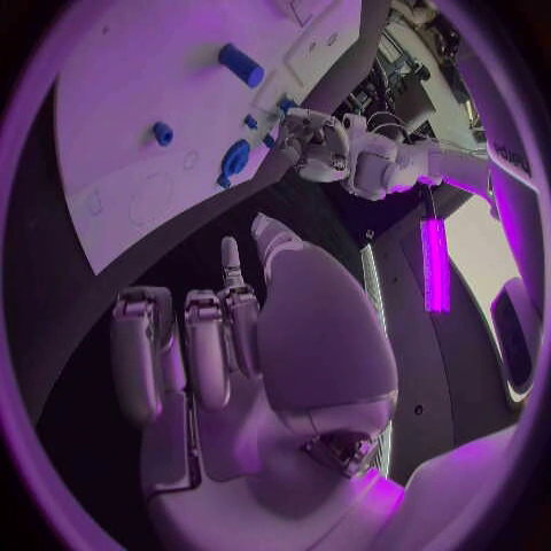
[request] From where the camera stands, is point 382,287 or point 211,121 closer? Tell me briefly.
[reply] Point 211,121 is the nearer one.
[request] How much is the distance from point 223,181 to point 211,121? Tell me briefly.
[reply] Around 0.4 feet, point to point.
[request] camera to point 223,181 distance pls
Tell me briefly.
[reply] The camera is 0.8 feet from point 223,181.
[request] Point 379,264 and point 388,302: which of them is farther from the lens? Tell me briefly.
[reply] It's point 379,264.
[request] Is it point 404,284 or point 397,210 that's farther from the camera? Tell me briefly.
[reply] Point 397,210 sits farther back.
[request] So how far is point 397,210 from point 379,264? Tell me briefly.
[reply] It's about 3.0 feet.
